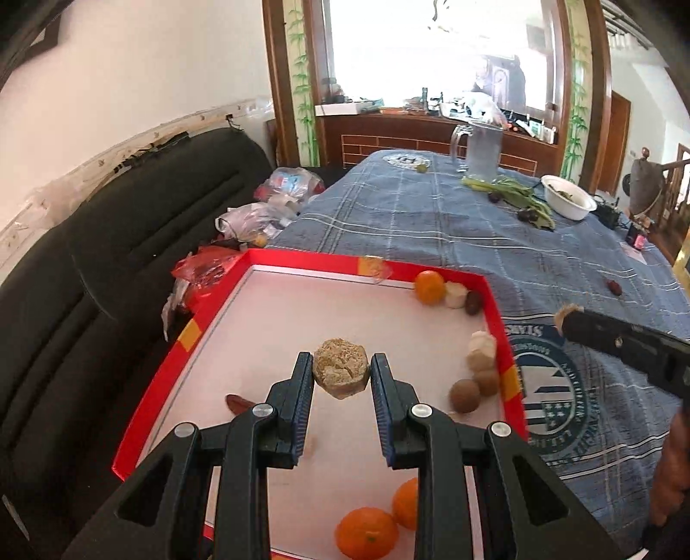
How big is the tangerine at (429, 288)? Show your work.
Actual size: about 3.2 cm
Edges: (429, 270), (429, 304)
Size in the image = 304 - 270 = 34 px
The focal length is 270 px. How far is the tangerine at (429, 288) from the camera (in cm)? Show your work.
Distance = focal length * actual size / size in the image = 270 * 3.2 / 34 = 25.4 cm
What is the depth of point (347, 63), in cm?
103.2
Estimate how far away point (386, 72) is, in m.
1.005
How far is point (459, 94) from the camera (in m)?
0.916
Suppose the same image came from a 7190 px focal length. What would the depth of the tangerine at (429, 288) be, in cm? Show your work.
Distance = focal length * actual size / size in the image = 7190 * 3.2 / 34 = 676.7 cm
